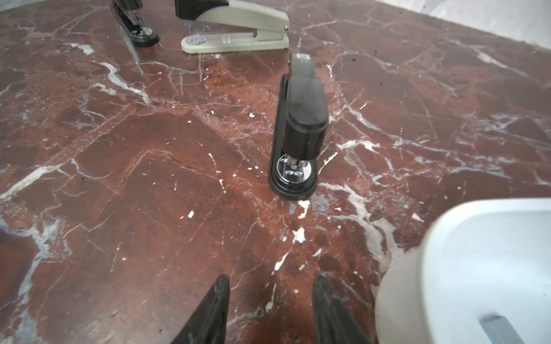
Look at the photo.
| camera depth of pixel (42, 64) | 9.8 inches. |
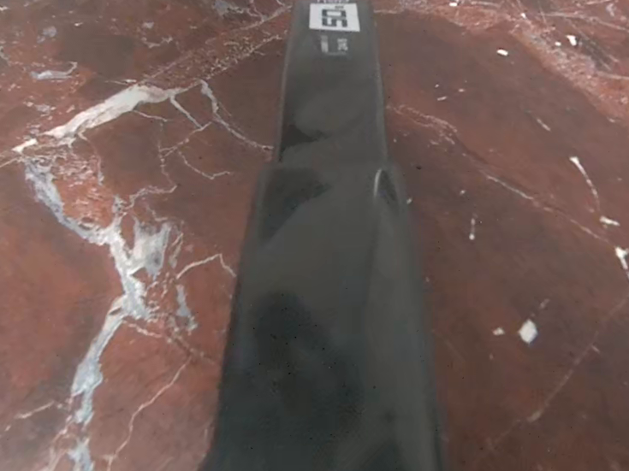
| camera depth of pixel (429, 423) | 3.0 inches. |
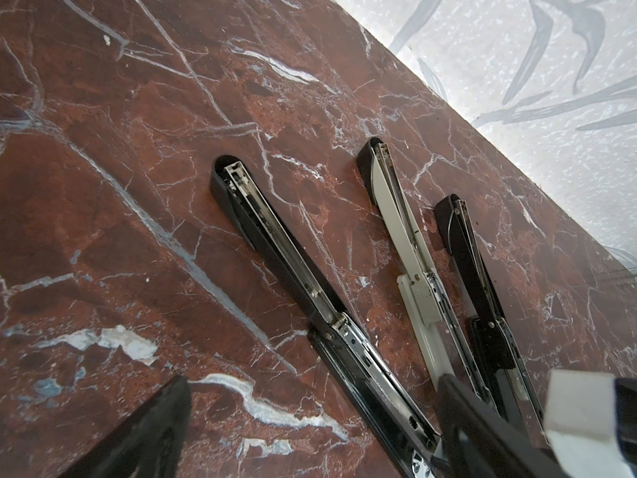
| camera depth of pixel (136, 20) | 8.8 inches. |
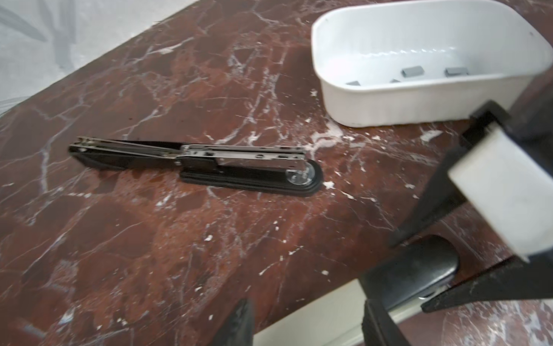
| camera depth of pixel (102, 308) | 9.4 inches. |
